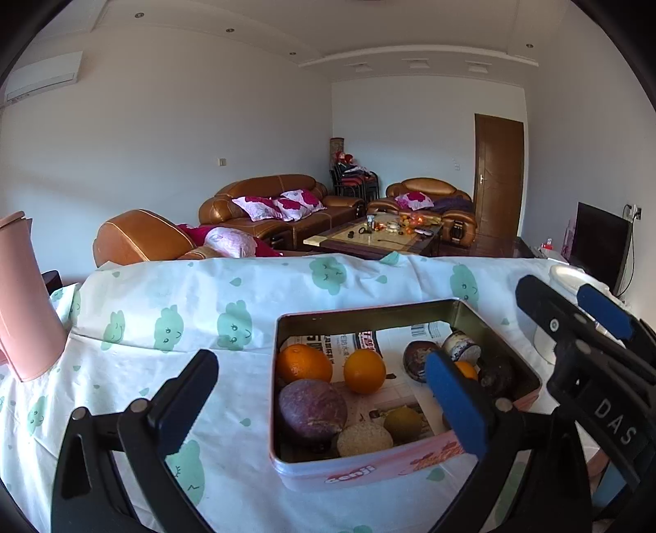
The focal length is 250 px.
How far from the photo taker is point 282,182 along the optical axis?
3043 mm

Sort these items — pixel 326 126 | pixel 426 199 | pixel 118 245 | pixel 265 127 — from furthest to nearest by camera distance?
pixel 326 126 → pixel 426 199 → pixel 265 127 → pixel 118 245

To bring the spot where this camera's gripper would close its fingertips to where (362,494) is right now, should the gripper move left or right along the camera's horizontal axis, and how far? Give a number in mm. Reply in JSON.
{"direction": "right", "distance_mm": 27}

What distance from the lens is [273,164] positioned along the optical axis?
3156 mm

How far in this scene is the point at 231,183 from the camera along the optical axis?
104.46 inches

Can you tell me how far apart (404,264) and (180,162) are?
102.03 inches

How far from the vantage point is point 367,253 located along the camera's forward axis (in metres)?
1.488

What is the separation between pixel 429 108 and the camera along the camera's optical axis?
3.179 metres

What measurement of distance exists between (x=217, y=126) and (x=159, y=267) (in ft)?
9.088

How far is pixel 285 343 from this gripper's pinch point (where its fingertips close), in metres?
0.123

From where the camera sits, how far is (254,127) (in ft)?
8.907

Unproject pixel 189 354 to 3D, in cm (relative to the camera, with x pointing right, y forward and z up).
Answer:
(-14.4, 24.0, -8.1)

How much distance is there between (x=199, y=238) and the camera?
1.297m

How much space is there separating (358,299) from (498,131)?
450.2 centimetres

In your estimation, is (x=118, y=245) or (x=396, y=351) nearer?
(x=396, y=351)

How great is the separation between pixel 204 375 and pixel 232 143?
3.118m

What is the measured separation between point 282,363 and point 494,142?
455.8 cm

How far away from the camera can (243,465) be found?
0.136 meters

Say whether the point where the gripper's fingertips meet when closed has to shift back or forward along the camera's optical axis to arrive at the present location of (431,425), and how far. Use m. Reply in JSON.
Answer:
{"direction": "forward", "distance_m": 0.028}

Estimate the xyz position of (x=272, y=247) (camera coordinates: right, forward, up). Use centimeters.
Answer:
(-41.9, 212.9, 29.0)

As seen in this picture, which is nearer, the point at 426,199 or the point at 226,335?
the point at 226,335

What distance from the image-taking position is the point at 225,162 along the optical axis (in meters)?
2.519

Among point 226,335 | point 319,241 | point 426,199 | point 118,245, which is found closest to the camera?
point 226,335

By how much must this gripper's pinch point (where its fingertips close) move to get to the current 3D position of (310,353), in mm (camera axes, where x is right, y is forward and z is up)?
(-8, 62, -23)

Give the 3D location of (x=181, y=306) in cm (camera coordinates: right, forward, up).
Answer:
(-17.4, 27.9, -3.3)

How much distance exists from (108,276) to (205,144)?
8.573 ft

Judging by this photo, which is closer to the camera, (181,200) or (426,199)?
(181,200)
